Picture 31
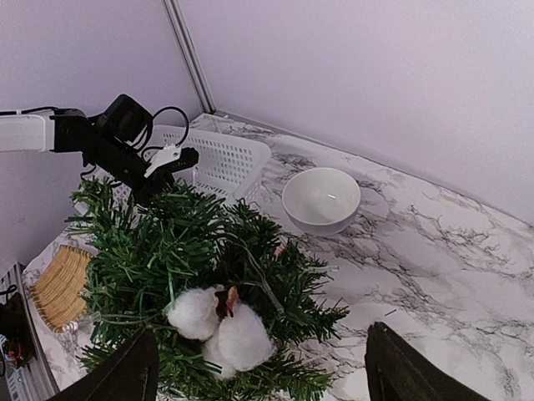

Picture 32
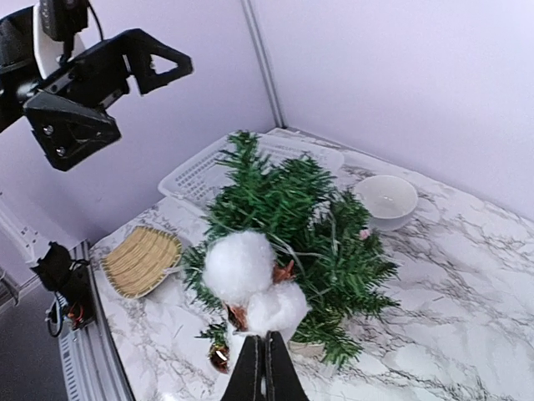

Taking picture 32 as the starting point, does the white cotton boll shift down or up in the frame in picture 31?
down
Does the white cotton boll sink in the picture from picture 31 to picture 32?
no
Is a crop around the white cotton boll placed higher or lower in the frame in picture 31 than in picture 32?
lower
